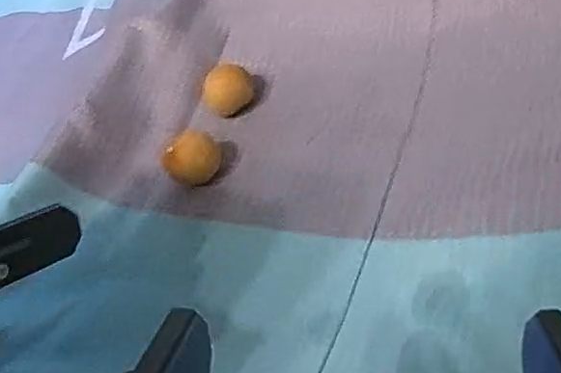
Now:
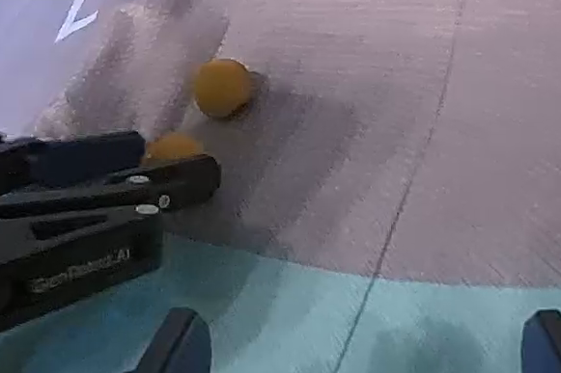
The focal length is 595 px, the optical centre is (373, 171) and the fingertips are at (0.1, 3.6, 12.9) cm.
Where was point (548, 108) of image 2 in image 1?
[515, 90]
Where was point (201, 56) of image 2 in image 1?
[206, 63]
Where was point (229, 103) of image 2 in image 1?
[234, 103]
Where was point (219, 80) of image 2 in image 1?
[224, 83]
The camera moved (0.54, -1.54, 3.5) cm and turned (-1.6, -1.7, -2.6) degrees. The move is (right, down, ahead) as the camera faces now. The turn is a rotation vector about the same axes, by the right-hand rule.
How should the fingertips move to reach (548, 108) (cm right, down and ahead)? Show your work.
In image 1: (515, 90)
Lens distortion: small
Without the rotation = (515, 90) rotated by (1.6, 1.7, 2.6) degrees = (538, 79)
Disparity in y = 79 - 108 = -29 px
Pixels from centre = 79 - 171 = -92 px
Depth = (focal length * move down - pixels from centre * move ahead) / disparity = (595 * (-1.54) - (-92) * 3.5) / (-29) = (-916.3 - (-322)) / (-29) = -594.3 / (-29) = 20.5 cm
Right of the camera: about 6.3 cm
Down from the camera: about -2.3 cm
From the fingertips = (right, down, depth) - fingertips = (6.3, -2.3, 20.5) - (0.1, 3.6, 12.9) = (6.2, -5.9, 7.6) cm
Between the fingers? no
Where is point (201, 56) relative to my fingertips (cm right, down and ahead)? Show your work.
In image 1: (206, 63)
Lens distortion: small
Without the rotation = (206, 63) rotated by (1.6, 1.7, 2.6) degrees = (229, 40)
Disparity in x = 229 - 201 = 28 px
Pixels from centre = 229 - 373 = -144 px
Depth = (focal length * move right - pixels from centre * move ahead) / disparity = (595 * 0.54 - (-144) * 3.5) / 28 = (321.3 - (-504)) / 28 = 825.3 / 28 = 29.5 cm
Right of the camera: about -8.9 cm
Down from the camera: about -6.0 cm
From the fingertips = (right, down, depth) - fingertips = (-8.9, -6.0, 29.5) - (0.1, 3.6, 12.9) = (-9.0, -9.6, 16.6) cm
Between the fingers? no
